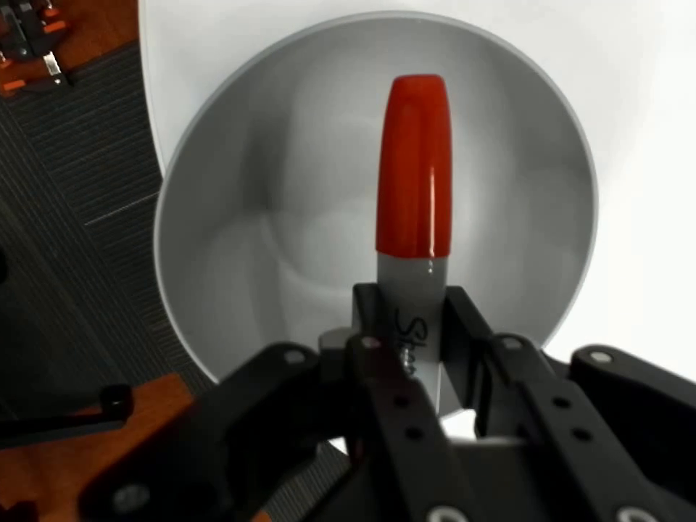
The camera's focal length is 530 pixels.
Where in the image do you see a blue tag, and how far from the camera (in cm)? Not in this picture
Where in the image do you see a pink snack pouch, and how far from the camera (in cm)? Not visible
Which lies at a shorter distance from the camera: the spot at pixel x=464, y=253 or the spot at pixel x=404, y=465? The spot at pixel x=404, y=465
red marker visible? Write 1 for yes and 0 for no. 1
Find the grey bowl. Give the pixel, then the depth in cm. x=307, y=238, 27cm
